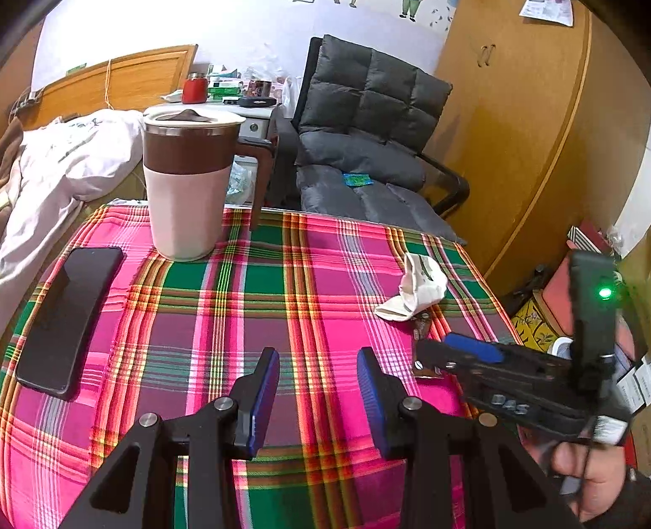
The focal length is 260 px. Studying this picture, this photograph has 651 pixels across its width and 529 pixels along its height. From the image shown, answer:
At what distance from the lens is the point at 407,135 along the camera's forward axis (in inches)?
27.81

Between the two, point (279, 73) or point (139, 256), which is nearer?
point (139, 256)

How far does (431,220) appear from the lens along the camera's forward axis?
0.592 metres

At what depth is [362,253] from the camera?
31.3 centimetres

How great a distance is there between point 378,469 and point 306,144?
2.319 feet

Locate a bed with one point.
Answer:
(49,172)

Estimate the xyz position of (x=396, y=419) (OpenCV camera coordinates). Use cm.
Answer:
(2.3, 4.8, 6.9)

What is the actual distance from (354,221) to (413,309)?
17.7 cm

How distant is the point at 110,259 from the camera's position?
0.191 m

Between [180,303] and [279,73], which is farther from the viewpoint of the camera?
[279,73]

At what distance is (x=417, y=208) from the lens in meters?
0.615

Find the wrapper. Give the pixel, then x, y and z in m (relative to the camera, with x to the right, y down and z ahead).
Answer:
[422,329], at (0.092, 0.061, 0.228)

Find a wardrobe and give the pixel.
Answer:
[533, 140]

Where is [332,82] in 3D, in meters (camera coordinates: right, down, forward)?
(0.020, -0.485, 0.562)

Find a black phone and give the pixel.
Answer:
(71, 316)

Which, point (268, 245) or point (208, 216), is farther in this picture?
point (268, 245)

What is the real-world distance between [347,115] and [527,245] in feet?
1.961

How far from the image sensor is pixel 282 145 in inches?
18.55

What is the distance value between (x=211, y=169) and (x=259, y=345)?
5.67 inches

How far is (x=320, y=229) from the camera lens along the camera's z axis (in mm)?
322

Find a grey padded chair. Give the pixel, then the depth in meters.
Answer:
[366, 140], 0.700 meters

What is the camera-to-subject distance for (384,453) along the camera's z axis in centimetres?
6.1
